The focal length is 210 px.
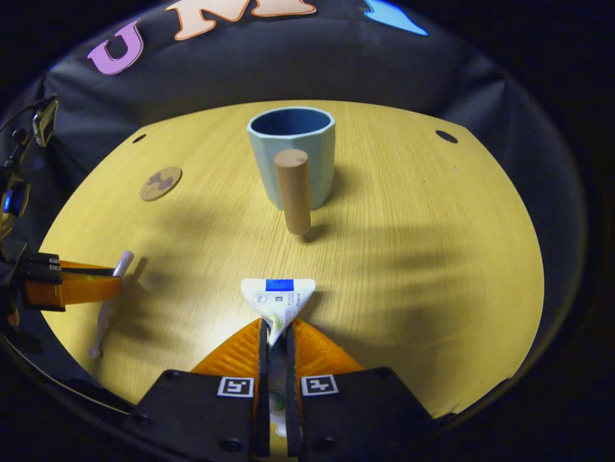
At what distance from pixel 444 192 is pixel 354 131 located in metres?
0.199

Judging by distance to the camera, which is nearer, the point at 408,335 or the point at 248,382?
the point at 248,382

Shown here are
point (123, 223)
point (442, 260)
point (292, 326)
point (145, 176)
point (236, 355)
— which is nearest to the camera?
point (236, 355)

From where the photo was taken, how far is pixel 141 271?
17.8 centimetres

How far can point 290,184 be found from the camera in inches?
5.09

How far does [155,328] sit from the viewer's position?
140 mm

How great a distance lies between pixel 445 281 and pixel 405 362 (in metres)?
0.095

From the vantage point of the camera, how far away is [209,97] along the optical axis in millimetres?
435

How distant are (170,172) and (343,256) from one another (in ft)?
1.036

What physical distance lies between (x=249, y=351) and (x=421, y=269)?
168 millimetres

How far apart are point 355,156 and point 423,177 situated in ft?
0.346

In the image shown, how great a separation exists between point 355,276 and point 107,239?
356 millimetres

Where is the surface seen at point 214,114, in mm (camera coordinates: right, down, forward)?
(-242, -375, 444)

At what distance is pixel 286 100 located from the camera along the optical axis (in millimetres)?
464

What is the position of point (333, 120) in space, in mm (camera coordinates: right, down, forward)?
(26, -107, 153)

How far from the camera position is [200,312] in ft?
0.508

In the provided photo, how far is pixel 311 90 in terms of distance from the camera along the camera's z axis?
0.432 meters

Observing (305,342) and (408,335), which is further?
(408,335)

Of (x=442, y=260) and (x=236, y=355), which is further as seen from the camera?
(x=442, y=260)

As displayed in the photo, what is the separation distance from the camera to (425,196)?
0.230 m

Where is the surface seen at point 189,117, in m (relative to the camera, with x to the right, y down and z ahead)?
(-0.342, -0.404, 0.462)

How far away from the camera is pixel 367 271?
0.580 ft

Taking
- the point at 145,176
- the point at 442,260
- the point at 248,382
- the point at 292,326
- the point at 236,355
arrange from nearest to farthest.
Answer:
1. the point at 248,382
2. the point at 236,355
3. the point at 292,326
4. the point at 442,260
5. the point at 145,176
